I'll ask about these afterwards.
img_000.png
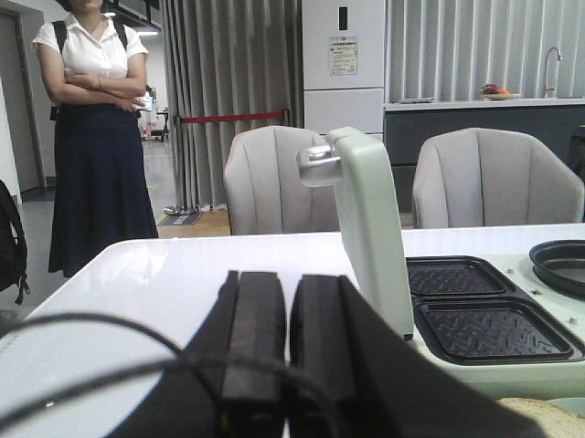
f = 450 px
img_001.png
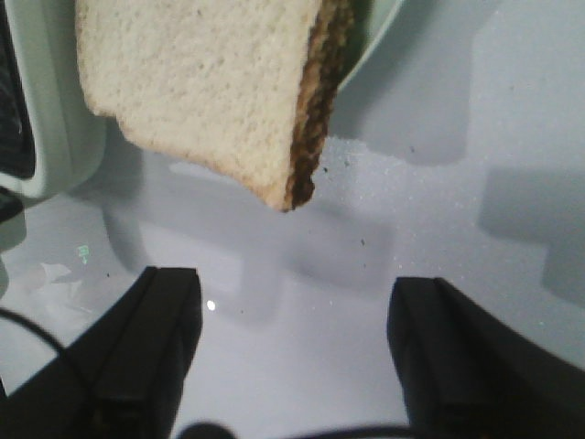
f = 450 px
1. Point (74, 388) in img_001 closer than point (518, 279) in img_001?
Yes
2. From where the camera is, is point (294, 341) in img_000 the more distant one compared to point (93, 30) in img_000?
No
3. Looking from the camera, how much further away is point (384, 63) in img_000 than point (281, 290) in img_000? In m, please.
3.04m
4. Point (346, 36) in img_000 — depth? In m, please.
3.11m
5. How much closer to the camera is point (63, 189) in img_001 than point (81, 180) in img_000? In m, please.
1.77m
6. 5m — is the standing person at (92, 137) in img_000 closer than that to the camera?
Yes
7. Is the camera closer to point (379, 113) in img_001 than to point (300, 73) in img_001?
No
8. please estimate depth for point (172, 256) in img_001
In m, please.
0.27m
